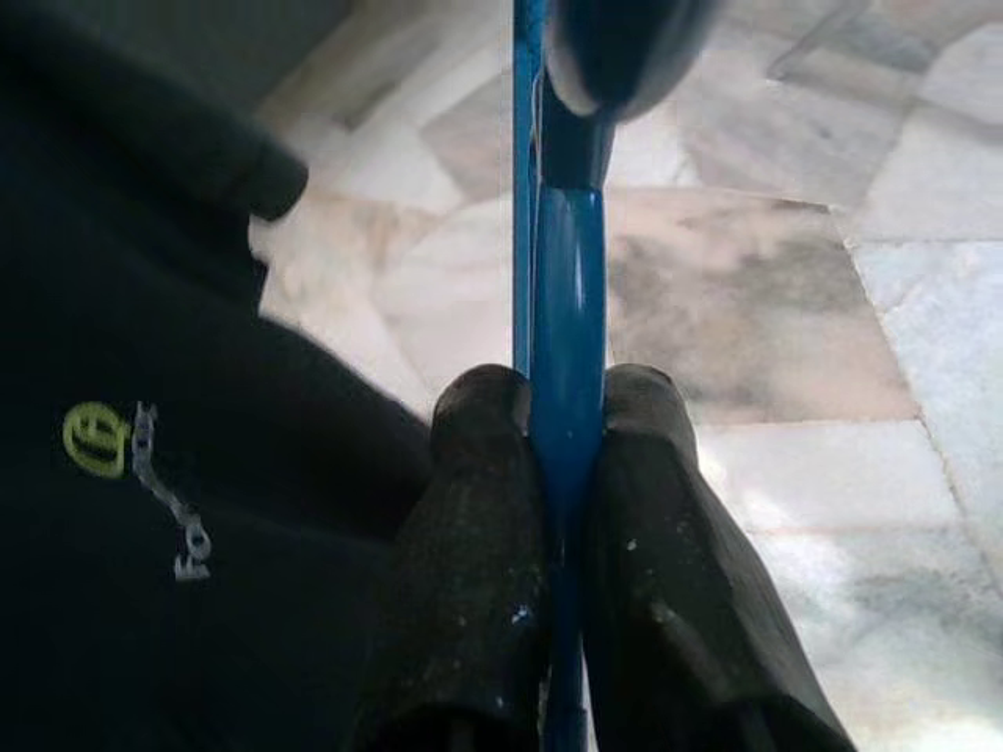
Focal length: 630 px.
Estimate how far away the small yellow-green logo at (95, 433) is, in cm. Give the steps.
Actual size ≈ 2.4 cm
Edges: (90, 473), (100, 403)
Size in the image = √((100 − 90)² + (473 − 403)²) = 71 px
Depth = focal length × actual size ÷ size in the image = 630 × 2.4 ÷ 71 = 21.3 cm
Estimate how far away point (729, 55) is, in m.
0.906
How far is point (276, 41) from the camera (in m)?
0.802
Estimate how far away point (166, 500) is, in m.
0.223
